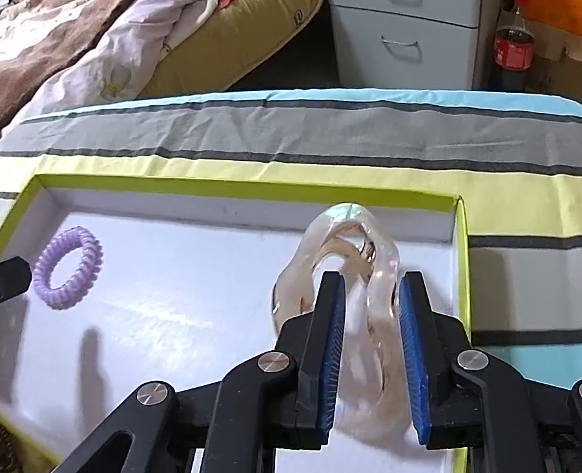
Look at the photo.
1. Using depth, how far is the bed near (49, 37) from the tray floor near (191, 289)? Tell me briefly.
Around 886 mm, point to point.
2. Find the distance between the spot at (390, 37) and the spot at (447, 94). Tell me briefly.
Roughly 717 mm in a straight line.
3. Range to the bed near (49, 37)? Tell me briefly.
Around 727 mm.
4. How far does the tray floor near (191, 289) lie from the point of view of this shot? Tell me briefly.
It's 200 mm away.
5. Taking depth into account, what's the distance between the spot at (443, 240) and the spot at (362, 41)? Tell me briefly.
It's about 879 mm.
